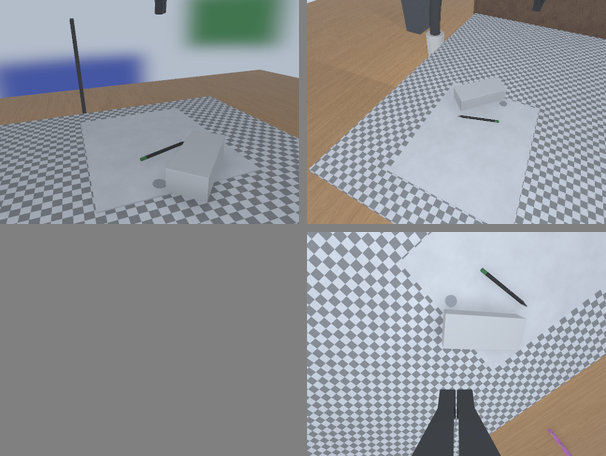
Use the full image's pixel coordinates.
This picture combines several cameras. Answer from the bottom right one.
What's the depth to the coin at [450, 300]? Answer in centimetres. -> 35.6 centimetres
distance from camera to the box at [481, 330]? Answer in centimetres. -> 34.3 centimetres
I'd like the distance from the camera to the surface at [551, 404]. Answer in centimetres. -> 181.5 centimetres
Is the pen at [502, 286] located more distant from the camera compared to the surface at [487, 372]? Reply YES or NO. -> NO
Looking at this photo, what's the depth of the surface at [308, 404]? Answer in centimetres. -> 40.3 centimetres
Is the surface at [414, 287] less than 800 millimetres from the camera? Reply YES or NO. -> YES
